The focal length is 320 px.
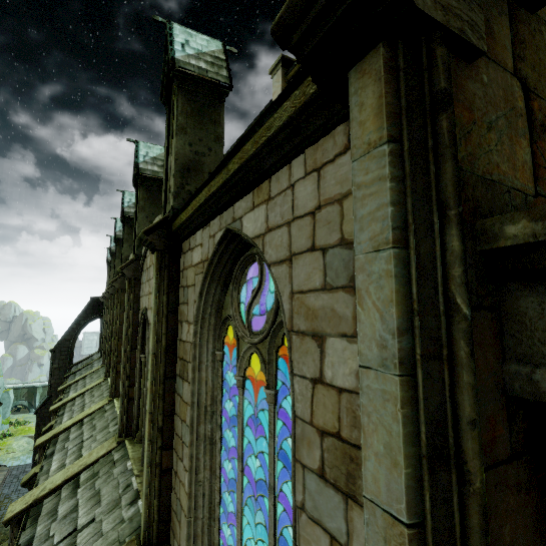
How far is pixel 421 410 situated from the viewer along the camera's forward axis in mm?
1364

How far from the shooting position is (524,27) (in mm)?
2145

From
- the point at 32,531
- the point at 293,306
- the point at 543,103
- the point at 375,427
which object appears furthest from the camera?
the point at 32,531

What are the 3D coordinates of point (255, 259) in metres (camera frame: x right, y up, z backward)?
(-0.26, 0.19, -4.66)

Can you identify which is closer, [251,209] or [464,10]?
[464,10]

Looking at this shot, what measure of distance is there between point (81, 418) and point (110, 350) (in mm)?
6918

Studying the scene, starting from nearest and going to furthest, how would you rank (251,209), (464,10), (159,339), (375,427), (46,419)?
(375,427) → (464,10) → (251,209) → (159,339) → (46,419)

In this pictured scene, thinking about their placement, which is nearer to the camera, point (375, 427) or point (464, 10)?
point (375, 427)

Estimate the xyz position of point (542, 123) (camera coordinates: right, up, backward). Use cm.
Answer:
(169, 94, -211)

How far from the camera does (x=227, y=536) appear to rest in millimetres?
5427

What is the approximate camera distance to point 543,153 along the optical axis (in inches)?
81.4

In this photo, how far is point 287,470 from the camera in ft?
93.7

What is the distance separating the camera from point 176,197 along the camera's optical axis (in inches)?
258

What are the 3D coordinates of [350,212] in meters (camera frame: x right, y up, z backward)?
(0.57, 0.45, -2.43)

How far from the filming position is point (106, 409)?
49.6ft

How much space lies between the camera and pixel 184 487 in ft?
18.2

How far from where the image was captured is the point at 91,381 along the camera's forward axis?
2292cm

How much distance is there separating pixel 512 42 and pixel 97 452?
13848 millimetres

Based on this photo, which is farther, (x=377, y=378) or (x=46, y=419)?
(x=46, y=419)

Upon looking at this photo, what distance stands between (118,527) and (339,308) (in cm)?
806

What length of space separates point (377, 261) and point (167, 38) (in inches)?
329

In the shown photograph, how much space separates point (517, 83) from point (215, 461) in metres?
6.01

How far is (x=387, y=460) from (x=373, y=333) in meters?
0.54
